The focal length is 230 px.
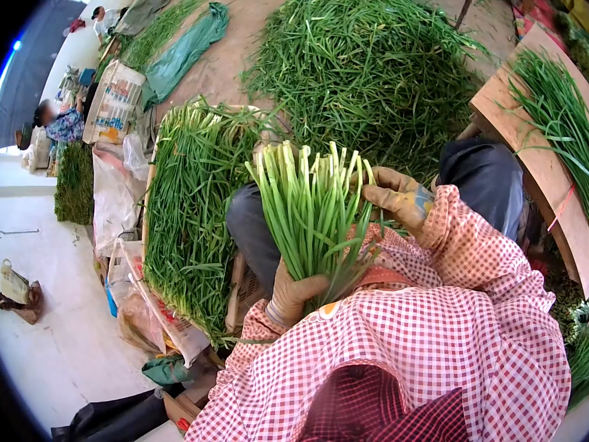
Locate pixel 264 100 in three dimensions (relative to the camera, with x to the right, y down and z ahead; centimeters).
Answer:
(-14.1, -53.0, 89.6)

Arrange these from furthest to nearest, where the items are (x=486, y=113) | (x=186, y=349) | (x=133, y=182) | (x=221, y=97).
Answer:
(x=133, y=182)
(x=221, y=97)
(x=186, y=349)
(x=486, y=113)

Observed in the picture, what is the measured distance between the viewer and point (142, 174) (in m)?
1.062

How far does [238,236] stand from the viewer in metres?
0.420

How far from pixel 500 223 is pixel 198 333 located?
1006mm

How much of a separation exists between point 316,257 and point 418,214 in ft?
0.479

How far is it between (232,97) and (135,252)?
0.882m

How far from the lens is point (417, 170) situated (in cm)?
66.7

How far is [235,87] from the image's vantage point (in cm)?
96.7

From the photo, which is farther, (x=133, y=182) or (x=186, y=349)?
(x=133, y=182)

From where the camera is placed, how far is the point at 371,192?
0.273 m

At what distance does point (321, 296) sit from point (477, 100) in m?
0.449

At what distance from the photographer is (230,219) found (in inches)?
16.92

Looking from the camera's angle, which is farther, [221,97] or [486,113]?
[221,97]

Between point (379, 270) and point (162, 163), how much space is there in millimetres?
663

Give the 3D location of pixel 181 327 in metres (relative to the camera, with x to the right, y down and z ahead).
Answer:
(-0.484, 0.444, 0.790)

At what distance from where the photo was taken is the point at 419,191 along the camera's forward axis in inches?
10.02

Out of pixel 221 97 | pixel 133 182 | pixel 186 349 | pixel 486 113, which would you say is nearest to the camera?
pixel 486 113

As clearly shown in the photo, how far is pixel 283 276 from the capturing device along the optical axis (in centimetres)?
34.4

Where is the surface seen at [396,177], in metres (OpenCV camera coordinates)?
(0.136, -0.059, 0.276)

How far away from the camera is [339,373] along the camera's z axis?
0.165m

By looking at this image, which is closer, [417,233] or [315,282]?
[417,233]

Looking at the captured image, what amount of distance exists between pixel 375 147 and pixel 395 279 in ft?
1.812
